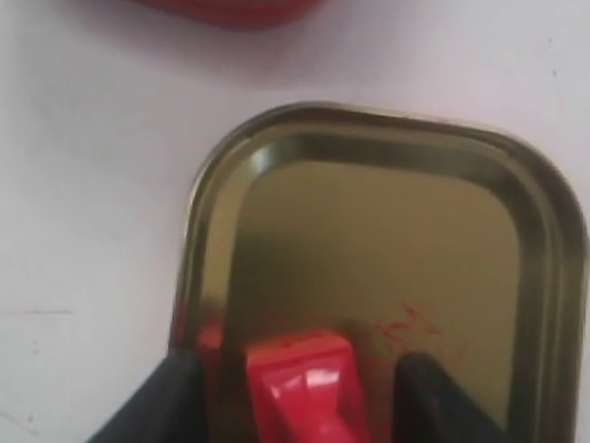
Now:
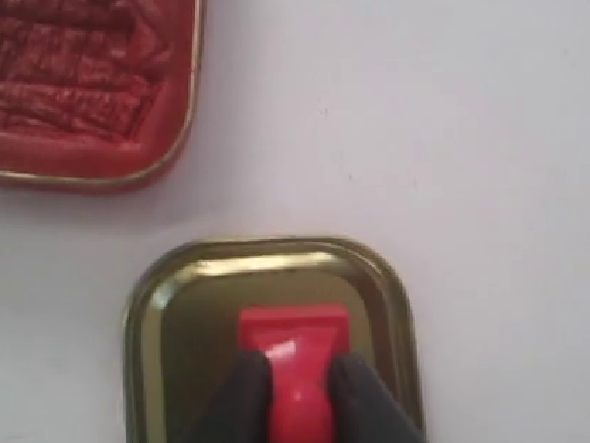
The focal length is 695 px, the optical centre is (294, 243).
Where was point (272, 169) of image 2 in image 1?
[429, 30]
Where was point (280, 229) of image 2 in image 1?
[426, 113]
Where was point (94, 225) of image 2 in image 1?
[184, 59]
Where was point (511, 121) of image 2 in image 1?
out of view
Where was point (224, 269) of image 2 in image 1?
[342, 149]
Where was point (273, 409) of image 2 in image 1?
on the gripper
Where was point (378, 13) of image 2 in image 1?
out of view
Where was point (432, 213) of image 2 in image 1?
out of view
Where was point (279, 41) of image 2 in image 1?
out of view
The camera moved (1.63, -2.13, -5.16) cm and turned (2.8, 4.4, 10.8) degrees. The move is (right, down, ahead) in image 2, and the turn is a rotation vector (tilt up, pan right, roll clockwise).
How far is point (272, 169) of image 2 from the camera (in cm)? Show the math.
In image 1: (429, 30)
Lens distortion: small
Corrected for the turn = (429, 30) rotated by (-2.8, -4.4, -10.8) degrees = (335, 52)
Shift in y = 52 - 169 = -117 px
Pixels from centre = 52 - 243 = -191 px
Depth = (focal length * move down - pixels from centre * move ahead) / shift = (695 * (-2.13) - (-191) * (-5.16)) / (-117) = (-1480.35 - 985.56) / (-117) = -2465.91 / (-117) = 21.1 cm
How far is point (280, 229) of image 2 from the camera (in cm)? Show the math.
In image 1: (426, 113)
Lens distortion: small
Corrected for the turn = (426, 113) rotated by (-2.8, -4.4, -10.8) degrees = (348, 132)
Shift in y = 132 - 229 = -97 px
Pixels from centre = 132 - 243 = -111 px
Depth = (focal length * move down - pixels from centre * move ahead) / shift = (695 * (-2.13) - (-111) * (-5.16)) / (-97) = (-1480.35 - 572.76) / (-97) = -2053.11 / (-97) = 21.2 cm
